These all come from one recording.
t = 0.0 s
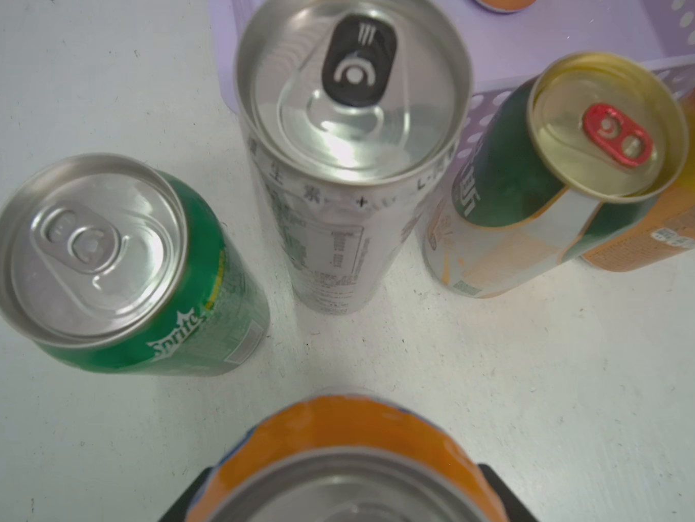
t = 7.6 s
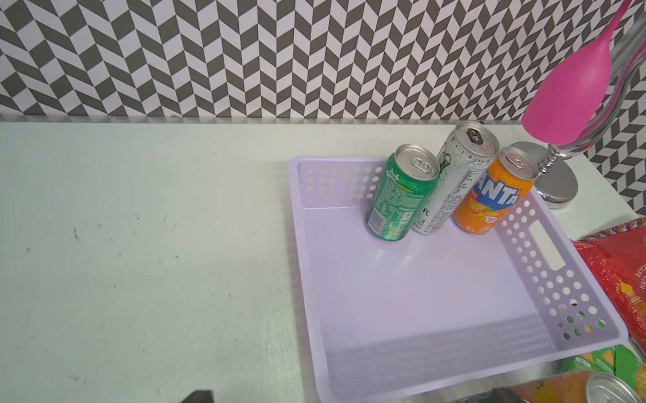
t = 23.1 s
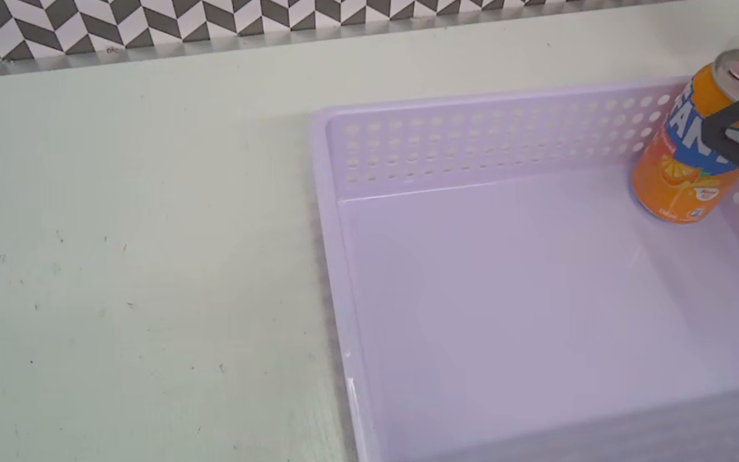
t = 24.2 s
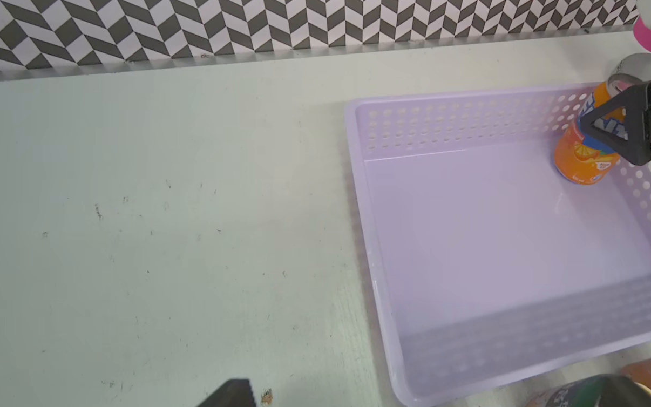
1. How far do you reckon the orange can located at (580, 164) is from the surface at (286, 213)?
335 millimetres
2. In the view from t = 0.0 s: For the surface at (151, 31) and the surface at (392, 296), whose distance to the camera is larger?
the surface at (151, 31)
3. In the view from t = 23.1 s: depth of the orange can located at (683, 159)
395 millimetres
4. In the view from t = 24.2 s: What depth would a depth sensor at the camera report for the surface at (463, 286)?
342 millimetres
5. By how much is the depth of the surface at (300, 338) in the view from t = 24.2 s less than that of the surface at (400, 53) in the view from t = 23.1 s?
192 millimetres
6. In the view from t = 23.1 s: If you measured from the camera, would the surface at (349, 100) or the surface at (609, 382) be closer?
the surface at (609, 382)
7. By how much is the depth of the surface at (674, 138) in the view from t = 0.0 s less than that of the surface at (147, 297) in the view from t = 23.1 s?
252 millimetres
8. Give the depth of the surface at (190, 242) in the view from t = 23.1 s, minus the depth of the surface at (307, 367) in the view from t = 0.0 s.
205 millimetres
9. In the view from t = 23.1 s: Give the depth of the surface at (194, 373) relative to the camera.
355 millimetres
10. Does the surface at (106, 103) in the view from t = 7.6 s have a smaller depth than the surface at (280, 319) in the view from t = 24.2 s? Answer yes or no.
no
